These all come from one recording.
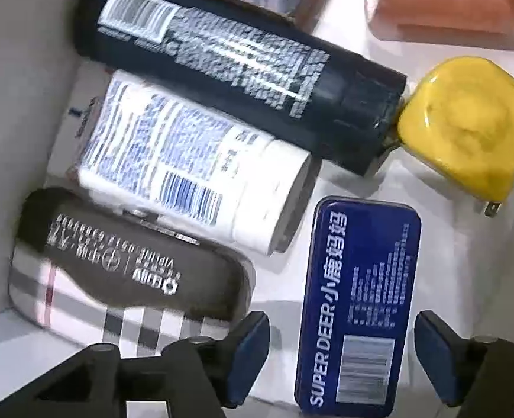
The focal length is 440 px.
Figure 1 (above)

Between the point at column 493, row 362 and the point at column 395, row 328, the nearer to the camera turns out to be the point at column 493, row 362.
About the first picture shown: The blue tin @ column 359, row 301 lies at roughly 5.7 inches from the camera.
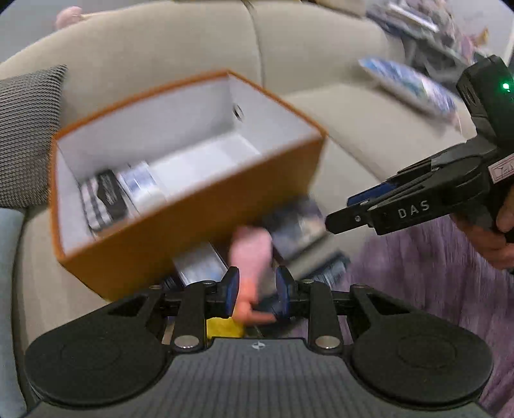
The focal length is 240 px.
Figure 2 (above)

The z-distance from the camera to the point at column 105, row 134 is 10.6 inches.
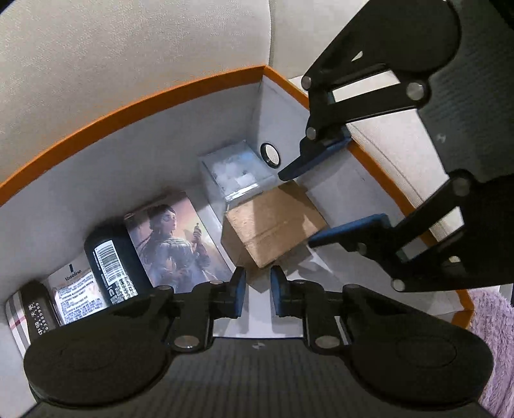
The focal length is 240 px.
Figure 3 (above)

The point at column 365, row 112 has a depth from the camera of 4.5 inches.
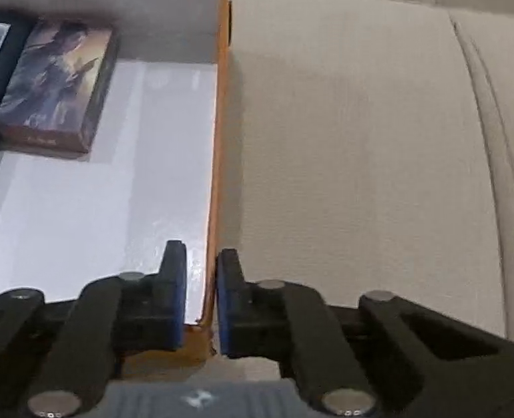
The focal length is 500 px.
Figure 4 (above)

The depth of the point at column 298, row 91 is 12.6 inches.
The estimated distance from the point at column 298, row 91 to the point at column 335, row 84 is 1.1 inches.
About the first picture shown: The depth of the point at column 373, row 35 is 6.7 inches.
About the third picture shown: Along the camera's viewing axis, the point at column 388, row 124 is 11.9 inches out.
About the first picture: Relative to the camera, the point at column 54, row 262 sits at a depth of 6.3 inches.
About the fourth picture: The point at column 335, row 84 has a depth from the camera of 12.8 inches.
